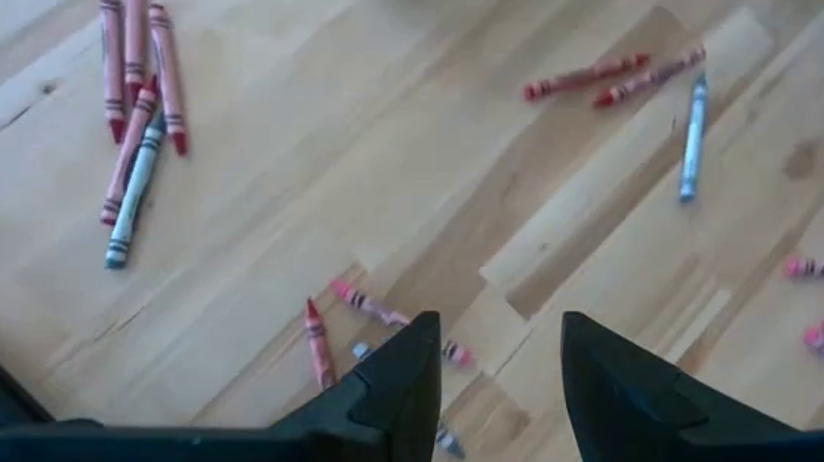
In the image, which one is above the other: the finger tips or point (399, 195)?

In the image, point (399, 195) is above the finger tips.

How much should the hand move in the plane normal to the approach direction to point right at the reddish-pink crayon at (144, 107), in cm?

Aligning the claw with the reddish-pink crayon at (144, 107) in the tool frame takes 19.7 cm to the left and 4.1 cm up.

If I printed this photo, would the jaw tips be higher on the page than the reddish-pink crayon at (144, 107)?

No.

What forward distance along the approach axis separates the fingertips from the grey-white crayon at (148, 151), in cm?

Looks like 17.9 cm.

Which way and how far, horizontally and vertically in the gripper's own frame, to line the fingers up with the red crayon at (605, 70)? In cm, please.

To center the red crayon at (605, 70) on the tool axis, the gripper moves 8.5 cm to the right and 6.1 cm up.

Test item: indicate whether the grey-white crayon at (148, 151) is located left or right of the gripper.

Left, I think.

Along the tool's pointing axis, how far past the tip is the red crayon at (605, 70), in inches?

9.8 in along the approach axis.

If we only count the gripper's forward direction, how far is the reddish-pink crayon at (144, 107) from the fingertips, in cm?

Around 19.3 cm forward.

